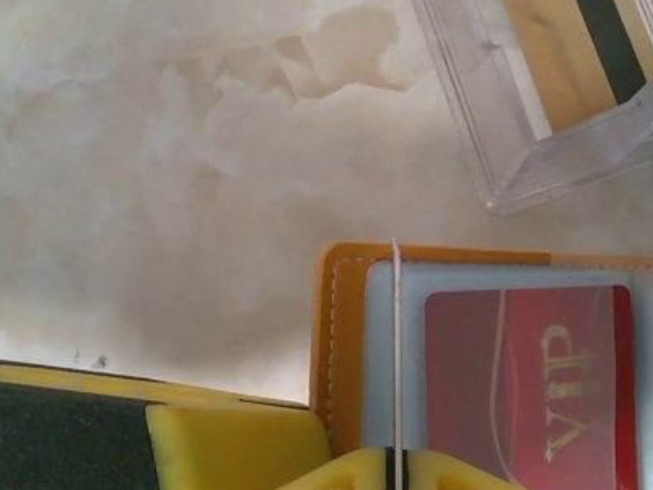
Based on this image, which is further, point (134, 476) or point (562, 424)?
point (562, 424)

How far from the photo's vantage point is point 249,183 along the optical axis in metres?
0.202

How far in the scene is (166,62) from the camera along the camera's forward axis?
0.218 m

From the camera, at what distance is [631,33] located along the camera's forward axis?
110mm

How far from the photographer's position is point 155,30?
0.724 ft

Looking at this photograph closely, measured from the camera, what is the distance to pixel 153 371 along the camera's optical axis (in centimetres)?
21.3

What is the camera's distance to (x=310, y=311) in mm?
191

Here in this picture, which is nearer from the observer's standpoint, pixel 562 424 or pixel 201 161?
pixel 562 424

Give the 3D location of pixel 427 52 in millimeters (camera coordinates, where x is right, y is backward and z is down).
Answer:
(29, -180, -55)

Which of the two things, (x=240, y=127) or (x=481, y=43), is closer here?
(x=481, y=43)

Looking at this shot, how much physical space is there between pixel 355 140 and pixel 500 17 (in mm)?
53

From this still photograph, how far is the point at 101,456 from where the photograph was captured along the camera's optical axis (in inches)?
3.62

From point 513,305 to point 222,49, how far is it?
0.430 feet

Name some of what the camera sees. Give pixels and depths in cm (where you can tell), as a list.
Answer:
- clear card box (639, 132)
- red VIP card (534, 399): 12.7 cm
- card holder (337, 336): 12.4 cm

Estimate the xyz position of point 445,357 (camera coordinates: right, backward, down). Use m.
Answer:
(0.023, -0.123, 0.022)

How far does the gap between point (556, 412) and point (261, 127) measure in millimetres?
122

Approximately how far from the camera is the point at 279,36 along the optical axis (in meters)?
0.201

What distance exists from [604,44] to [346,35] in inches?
3.52
